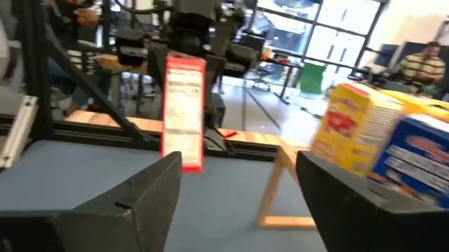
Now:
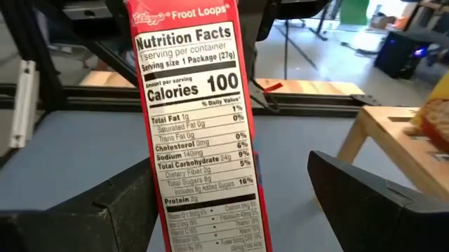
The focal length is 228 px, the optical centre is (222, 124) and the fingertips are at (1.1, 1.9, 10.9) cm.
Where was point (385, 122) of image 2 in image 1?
[290, 154]
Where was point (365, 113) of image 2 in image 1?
[281, 149]
